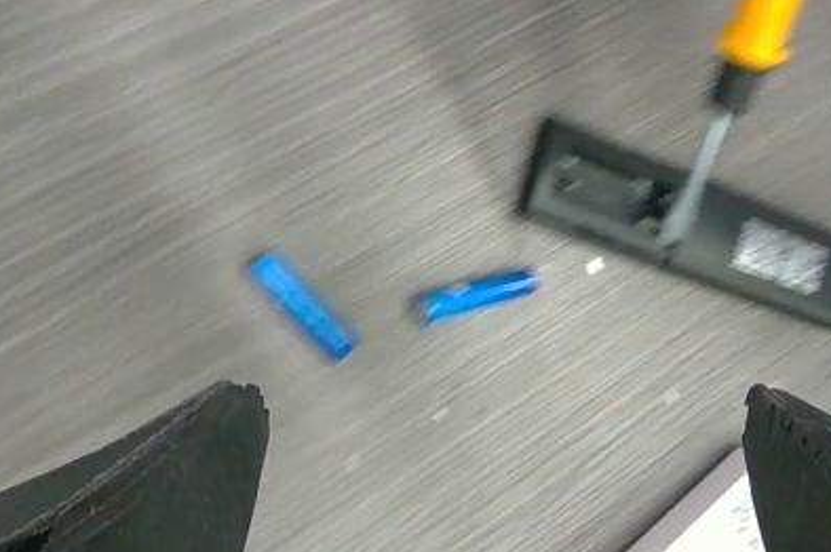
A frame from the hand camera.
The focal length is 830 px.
A person stands in front of the camera, facing it. Which of their hands, left or right, is nearer to the blue battery at (x=279, y=279)? -> right
Would turning the camera left reduce the error in centring the blue battery at (x=279, y=279)? -> yes
